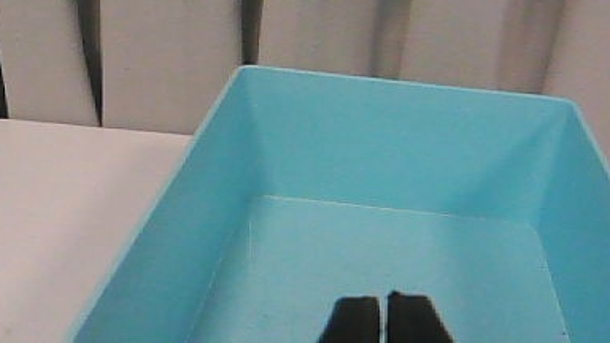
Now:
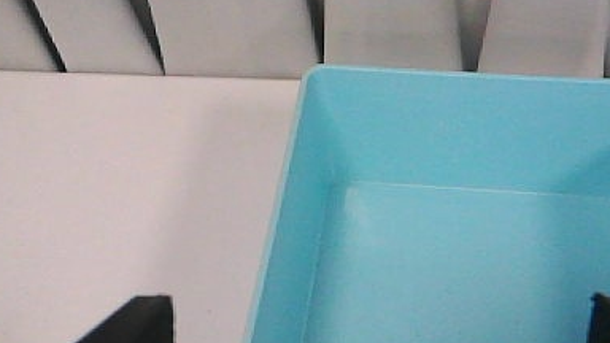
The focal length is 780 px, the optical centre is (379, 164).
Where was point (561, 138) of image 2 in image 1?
[456, 152]
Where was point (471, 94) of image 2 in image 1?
[375, 99]
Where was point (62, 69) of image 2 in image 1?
[4, 115]
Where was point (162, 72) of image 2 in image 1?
[99, 123]
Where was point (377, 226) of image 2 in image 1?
[288, 227]
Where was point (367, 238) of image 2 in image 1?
[278, 234]
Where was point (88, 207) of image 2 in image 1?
[8, 201]
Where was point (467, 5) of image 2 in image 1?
hidden
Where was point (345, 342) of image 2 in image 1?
[249, 298]
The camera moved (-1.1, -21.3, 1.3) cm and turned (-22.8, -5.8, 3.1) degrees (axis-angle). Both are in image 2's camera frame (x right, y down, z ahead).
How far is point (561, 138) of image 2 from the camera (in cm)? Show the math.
Same point in image 1: (456, 152)
Lens distortion: small
Without the rotation = (456, 152) rotated by (22.8, 5.8, -3.1) degrees = (539, -188)
Disparity in y = -188 - 138 = -326 px
Pixels from centre = -188 - 164 = -352 px
Depth = (focal length * move down - pixels from centre * move ahead) / disparity = (780 * (-21.3) - (-352) * 1.3) / (-326) = (-16614 - (-457.6)) / (-326) = -16156.4 / (-326) = 49.6 cm
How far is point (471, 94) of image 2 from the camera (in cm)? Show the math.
Same point in image 1: (375, 99)
Lens distortion: small
Without the rotation = (375, 99) rotated by (22.8, 5.8, -3.1) degrees = (446, -246)
Disparity in y = -246 - 94 = -340 px
Pixels from centre = -246 - 164 = -410 px
Depth = (focal length * move down - pixels from centre * move ahead) / disparity = (780 * (-21.3) - (-410) * 1.3) / (-340) = (-16614 - (-533)) / (-340) = -16081 / (-340) = 47.3 cm
